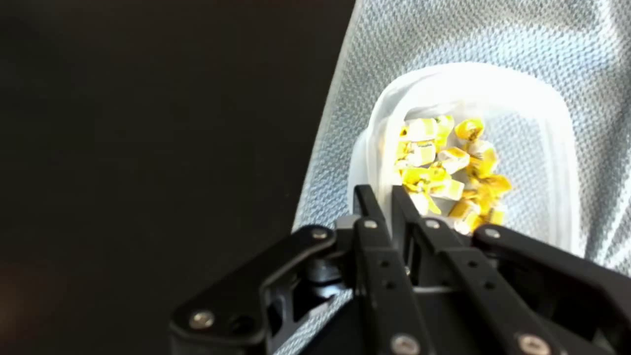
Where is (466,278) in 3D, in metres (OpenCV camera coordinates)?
(0.038, 0.026, 0.092)

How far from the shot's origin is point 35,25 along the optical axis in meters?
0.28

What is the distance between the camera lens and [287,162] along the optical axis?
0.29m

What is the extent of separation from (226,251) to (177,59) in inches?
6.15

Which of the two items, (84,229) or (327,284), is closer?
(327,284)

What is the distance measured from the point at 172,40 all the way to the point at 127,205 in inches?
5.33

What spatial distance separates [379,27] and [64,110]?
0.833 ft

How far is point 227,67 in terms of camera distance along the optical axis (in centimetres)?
28.2

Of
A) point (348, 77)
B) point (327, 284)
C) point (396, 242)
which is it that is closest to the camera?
point (327, 284)

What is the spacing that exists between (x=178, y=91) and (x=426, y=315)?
25.9 centimetres

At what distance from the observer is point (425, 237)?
12.2cm

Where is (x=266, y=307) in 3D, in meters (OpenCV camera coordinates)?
(-0.013, 0.033, 0.093)

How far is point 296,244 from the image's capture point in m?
0.12

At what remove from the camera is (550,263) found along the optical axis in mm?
106

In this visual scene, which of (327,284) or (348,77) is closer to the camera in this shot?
(327,284)

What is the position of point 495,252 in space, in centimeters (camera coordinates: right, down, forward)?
(5.7, 2.3, 11.6)

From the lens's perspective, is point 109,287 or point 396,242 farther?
point 109,287

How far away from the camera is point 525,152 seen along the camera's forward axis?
0.856 feet

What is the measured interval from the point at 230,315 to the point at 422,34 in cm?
25.4

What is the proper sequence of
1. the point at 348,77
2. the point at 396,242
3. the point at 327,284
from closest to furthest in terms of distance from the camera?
the point at 327,284, the point at 396,242, the point at 348,77

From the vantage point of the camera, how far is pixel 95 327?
296 mm

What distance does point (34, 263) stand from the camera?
293 millimetres

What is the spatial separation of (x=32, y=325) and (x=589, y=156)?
46.1 cm
